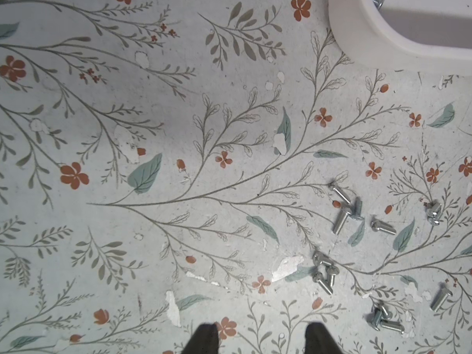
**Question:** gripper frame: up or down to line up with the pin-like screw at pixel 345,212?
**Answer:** Down

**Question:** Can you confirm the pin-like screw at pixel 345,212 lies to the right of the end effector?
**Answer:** Yep

